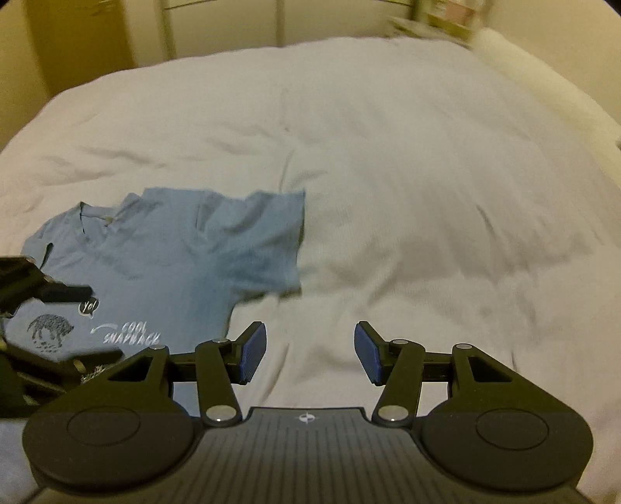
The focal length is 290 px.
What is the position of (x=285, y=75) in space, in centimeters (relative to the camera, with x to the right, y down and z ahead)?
(-6.8, -50.5, 64.2)

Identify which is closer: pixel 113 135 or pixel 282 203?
pixel 282 203

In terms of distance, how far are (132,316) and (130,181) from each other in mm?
284

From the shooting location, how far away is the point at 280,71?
2.188ft

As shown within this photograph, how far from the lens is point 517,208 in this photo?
0.365 m

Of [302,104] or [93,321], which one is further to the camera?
[302,104]

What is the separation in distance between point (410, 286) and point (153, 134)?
58.9cm

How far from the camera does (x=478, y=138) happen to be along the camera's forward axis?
422 millimetres

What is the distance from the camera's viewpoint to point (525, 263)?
13.46 inches

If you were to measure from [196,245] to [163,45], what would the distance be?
1.911 metres

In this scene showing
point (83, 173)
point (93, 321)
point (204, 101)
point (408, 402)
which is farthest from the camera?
point (204, 101)

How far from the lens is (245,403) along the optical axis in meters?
0.267

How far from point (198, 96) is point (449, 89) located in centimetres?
59.9

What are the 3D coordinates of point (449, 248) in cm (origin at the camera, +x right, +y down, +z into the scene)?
(17.9, -2.3, 34.3)

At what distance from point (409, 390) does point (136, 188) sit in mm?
533

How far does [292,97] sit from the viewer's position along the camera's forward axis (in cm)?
55.2

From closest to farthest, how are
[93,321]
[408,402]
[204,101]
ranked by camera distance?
[408,402] < [93,321] < [204,101]

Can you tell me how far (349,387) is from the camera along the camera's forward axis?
0.276 metres

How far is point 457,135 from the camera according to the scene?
16.50 inches

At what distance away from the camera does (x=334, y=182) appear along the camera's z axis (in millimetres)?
390

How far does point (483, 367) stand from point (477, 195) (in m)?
0.376

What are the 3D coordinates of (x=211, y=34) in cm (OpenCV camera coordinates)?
(-61.8, -142.8, 126.5)

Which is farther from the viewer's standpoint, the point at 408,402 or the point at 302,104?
the point at 302,104
